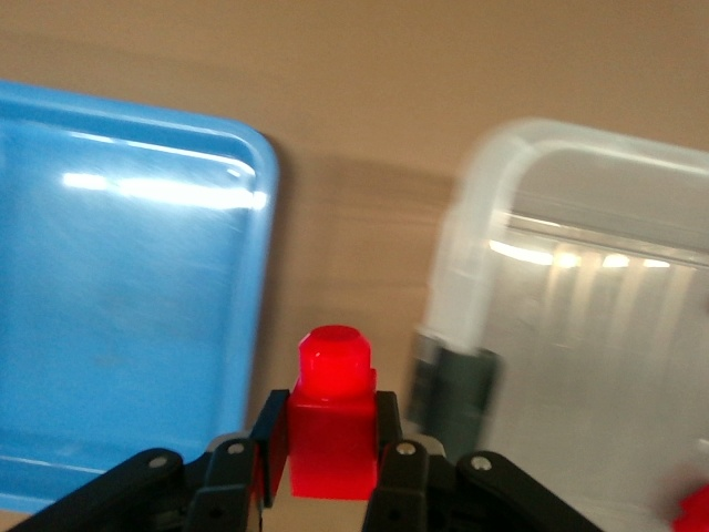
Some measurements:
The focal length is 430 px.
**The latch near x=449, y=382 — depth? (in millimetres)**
189 millimetres

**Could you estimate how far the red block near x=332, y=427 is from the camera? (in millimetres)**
146 millimetres

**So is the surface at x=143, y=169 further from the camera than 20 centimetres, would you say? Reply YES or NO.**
YES

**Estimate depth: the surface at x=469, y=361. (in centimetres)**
18.7 centimetres

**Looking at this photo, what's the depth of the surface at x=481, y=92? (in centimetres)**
33.9 centimetres

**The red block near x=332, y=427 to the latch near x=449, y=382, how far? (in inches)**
2.6 inches

